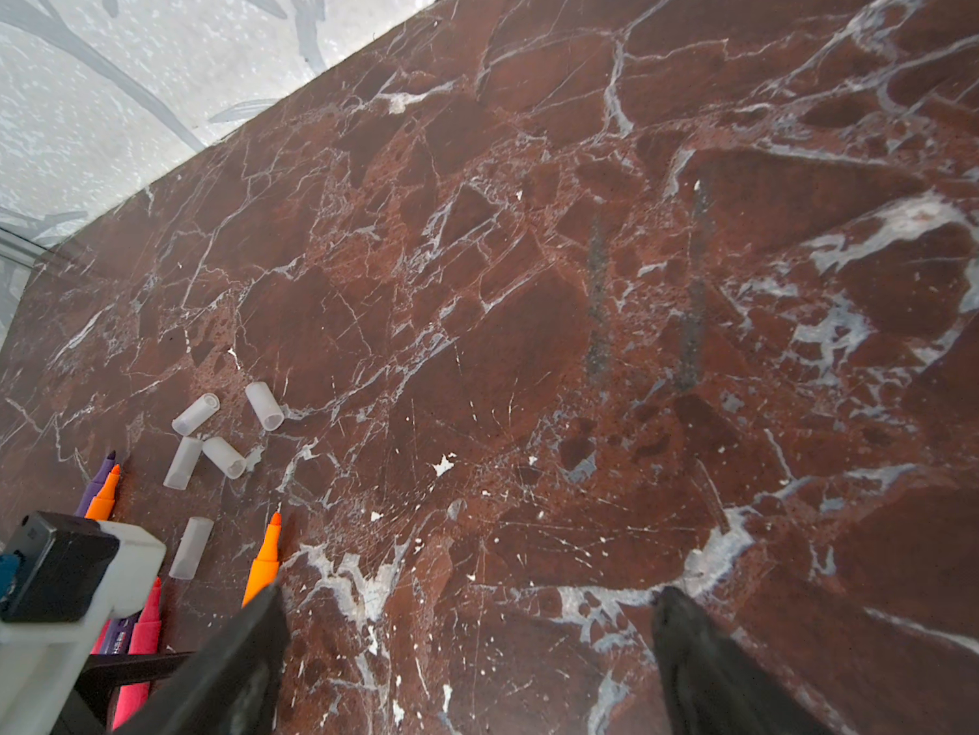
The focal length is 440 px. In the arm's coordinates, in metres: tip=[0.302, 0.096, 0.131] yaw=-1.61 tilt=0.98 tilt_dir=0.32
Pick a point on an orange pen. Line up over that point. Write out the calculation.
Orange pen: at (265, 569)
Going straight down, the gripper lands at: (590, 585)
Error right in the image ≈ -0.192 m
Error up in the image ≈ 0.007 m
Image right, in the arm's axes = (cos(yaw), sin(yaw)) = (cos(-1.61), sin(-1.61)) = (-0.039, -0.999)
Image up, in the arm's axes = (-sin(yaw), cos(yaw)) = (0.999, -0.039)
Move = error right · image right + error up · image up = -0.192 · (-0.039, -0.999) + 0.007 · (0.999, -0.039) = (0.014, 0.192) m
New position = tip + move = (0.302, 0.096) + (0.014, 0.192) = (0.316, 0.288) m
Length of the move = √(0.014² + 0.192²) = 0.193 m
Lined up before moving (within 0.02 m)? 0.193 ≥ 0.02, so no
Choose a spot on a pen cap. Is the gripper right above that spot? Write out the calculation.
Pen cap: at (200, 412)
Going straight down, the gripper lands at: (590, 585)
Error right in the image ≈ -0.287 m
Error up in the image ≈ 0.114 m
Image right, in the arm's axes = (cos(yaw), sin(yaw)) = (cos(-1.61), sin(-1.61)) = (-0.039, -0.999)
Image up, in the arm's axes = (-sin(yaw), cos(yaw)) = (0.999, -0.039)
Move = error right · image right + error up · image up = -0.287 · (-0.039, -0.999) + 0.114 · (0.999, -0.039) = (0.125, 0.282) m
New position = tip + move = (0.302, 0.096) + (0.125, 0.282) = (0.427, 0.378) m
Length of the move = √(0.125² + 0.282²) = 0.308 m
Lined up (within 0.02 m)? 0.308 ≥ 0.02, so no
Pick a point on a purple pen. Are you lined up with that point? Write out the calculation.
Purple pen: at (109, 463)
Going straight down, the gripper lands at: (590, 585)
Error right in the image ≈ -0.403 m
Error up in the image ≈ 0.088 m
Image right, in the arm's axes = (cos(yaw), sin(yaw)) = (cos(-1.61), sin(-1.61)) = (-0.039, -0.999)
Image up, in the arm's axes = (-sin(yaw), cos(yaw)) = (0.999, -0.039)
Move = error right · image right + error up · image up = -0.403 · (-0.039, -0.999) + 0.088 · (0.999, -0.039) = (0.104, 0.399) m
New position = tip + move = (0.302, 0.096) + (0.104, 0.399) = (0.406, 0.495) m
Length of the move = √(0.104² + 0.399²) = 0.412 m
Lined up (within 0.02 m)? 0.412 ≥ 0.02, so no
